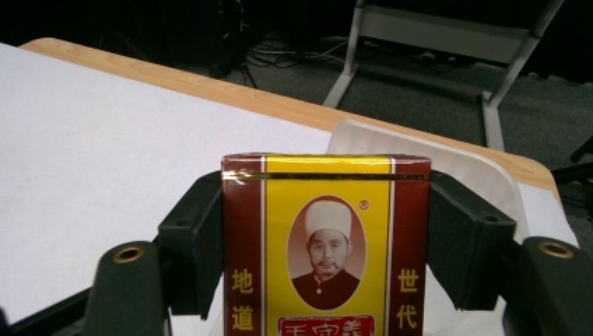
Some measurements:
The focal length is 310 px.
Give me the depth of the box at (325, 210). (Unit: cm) About 8.5cm from the camera.
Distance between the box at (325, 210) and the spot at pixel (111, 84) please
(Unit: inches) Around 16.3in.
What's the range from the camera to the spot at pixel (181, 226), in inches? 2.6in or so.
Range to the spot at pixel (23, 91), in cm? Somewhere near 37.2cm.
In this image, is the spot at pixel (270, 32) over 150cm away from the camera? Yes.
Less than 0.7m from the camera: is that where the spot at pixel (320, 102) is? No.
